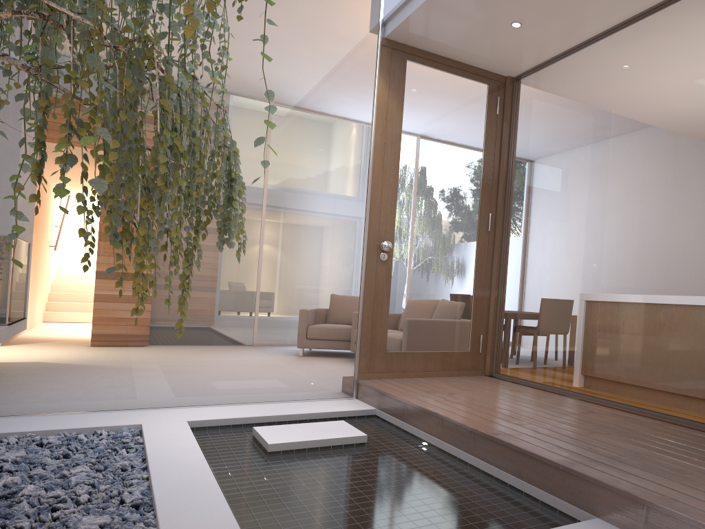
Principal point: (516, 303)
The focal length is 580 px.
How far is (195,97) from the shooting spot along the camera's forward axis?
174 cm

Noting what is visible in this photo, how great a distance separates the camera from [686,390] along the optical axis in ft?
10.4

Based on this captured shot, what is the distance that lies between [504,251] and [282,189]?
5.75 feet

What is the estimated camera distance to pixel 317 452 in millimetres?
2911

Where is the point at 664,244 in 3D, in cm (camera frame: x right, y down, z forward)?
(86, -34, 336)

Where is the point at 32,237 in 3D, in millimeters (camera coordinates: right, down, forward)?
(-2603, -357, 3113)

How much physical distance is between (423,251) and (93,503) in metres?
2.74

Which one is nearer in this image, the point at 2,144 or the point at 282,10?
the point at 2,144

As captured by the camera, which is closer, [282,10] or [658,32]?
[658,32]

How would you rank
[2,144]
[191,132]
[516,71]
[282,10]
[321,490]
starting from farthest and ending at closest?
[516,71] → [282,10] → [2,144] → [321,490] → [191,132]

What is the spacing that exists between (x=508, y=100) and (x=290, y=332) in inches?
97.9

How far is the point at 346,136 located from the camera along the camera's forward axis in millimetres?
4048

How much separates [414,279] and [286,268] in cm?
93

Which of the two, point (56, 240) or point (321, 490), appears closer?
point (321, 490)

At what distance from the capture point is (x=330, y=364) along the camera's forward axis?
4053 millimetres

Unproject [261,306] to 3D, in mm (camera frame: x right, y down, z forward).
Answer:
(-1656, 16, 3782)

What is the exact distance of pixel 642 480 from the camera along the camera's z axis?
209 cm

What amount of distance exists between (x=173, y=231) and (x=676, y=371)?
102 inches

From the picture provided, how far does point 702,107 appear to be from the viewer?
10.5 ft

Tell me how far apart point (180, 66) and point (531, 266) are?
303cm

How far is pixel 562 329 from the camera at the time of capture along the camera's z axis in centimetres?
408

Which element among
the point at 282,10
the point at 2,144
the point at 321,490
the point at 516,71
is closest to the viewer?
the point at 321,490

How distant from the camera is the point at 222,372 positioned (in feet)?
12.0
